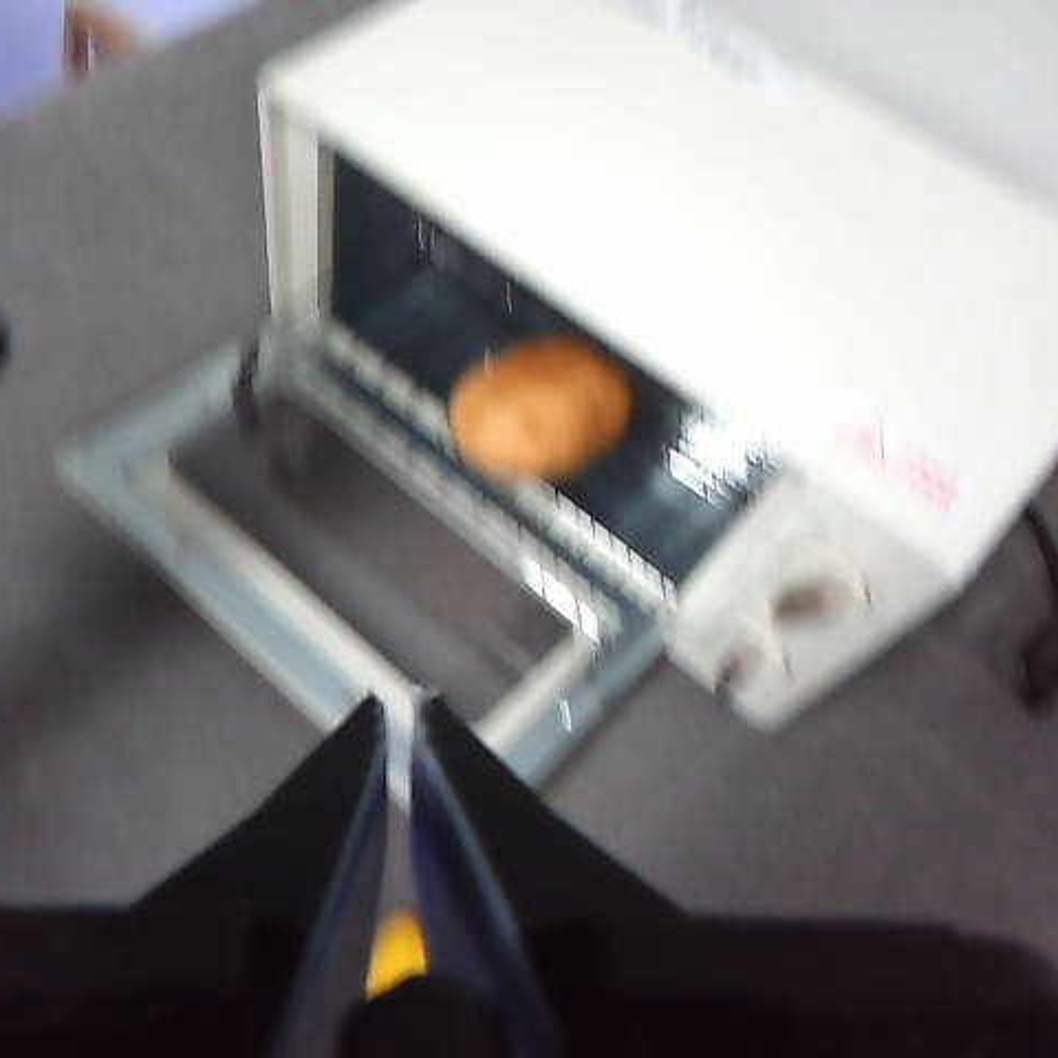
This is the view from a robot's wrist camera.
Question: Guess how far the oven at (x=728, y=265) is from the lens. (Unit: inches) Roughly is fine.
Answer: ~15 inches

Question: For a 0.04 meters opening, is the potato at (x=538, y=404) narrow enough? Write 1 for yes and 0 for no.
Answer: 0

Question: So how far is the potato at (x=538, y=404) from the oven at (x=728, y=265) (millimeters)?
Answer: ~133 millimeters

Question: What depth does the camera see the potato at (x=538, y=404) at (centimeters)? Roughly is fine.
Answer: ~50 centimeters

